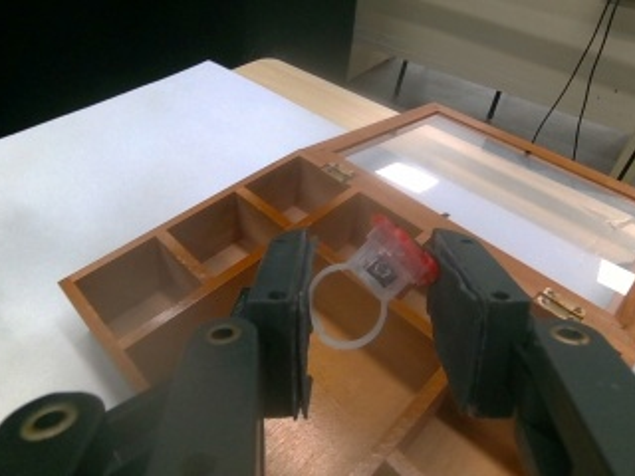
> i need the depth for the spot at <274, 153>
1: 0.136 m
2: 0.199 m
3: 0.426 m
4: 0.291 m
3
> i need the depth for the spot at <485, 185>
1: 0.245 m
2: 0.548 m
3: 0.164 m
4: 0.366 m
4
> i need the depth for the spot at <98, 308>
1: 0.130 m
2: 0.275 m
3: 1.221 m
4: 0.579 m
2
